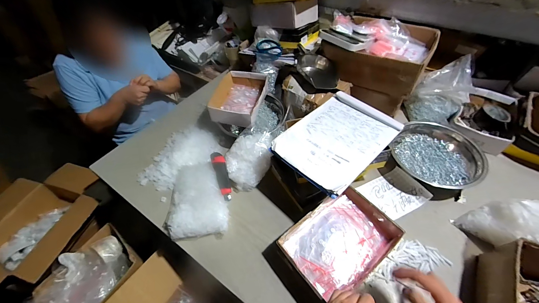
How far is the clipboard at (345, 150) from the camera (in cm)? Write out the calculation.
Edge pixels: (369, 105), (301, 175)
Real span across the line of sight ≈ 25.8 cm
Span in the image = √((369 - 301)² + (175 - 105)²) = 98 px
Focal length ≈ 230 px
Distance = focal length × real span / span in the image = 230 × 25.8 / 98 = 60.6 cm
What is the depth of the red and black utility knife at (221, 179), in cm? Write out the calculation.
Edge pixels: (215, 152), (230, 200)
Real span across the line of sight ≈ 14.7 cm
Span in the image = √((230 - 215)² + (200 - 152)²) = 50 px
Distance = focal length × real span / span in the image = 230 × 14.7 / 50 = 67.6 cm
